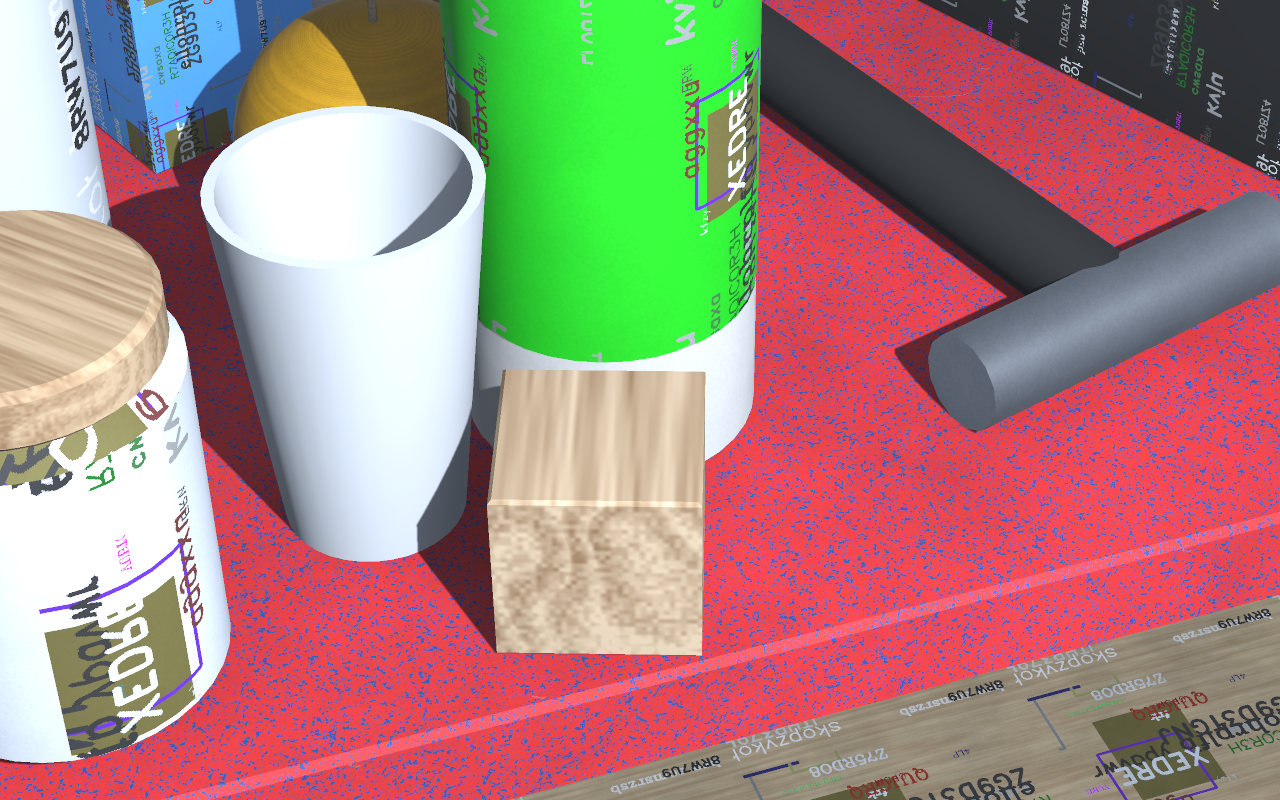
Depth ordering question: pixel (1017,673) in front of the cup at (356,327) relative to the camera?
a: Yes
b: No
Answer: b
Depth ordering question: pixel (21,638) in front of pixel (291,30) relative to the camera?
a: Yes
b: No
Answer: a
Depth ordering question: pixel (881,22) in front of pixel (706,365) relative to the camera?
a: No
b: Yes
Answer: a
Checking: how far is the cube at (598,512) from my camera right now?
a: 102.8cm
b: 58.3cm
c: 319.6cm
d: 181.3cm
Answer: b
